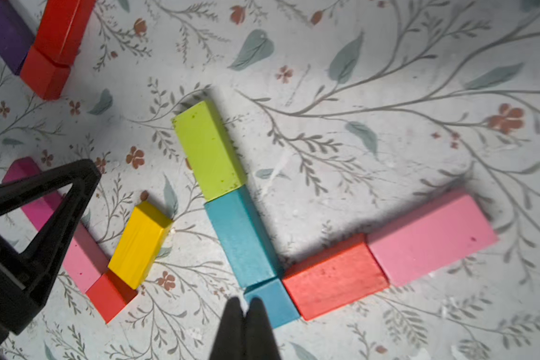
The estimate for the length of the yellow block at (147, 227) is 6.1 centimeters.
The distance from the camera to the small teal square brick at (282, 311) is 21.0 centimeters.
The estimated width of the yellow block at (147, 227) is 3.1 centimeters.
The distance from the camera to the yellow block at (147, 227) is 23.9 centimeters.
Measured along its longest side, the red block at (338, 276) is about 5.8 centimeters.
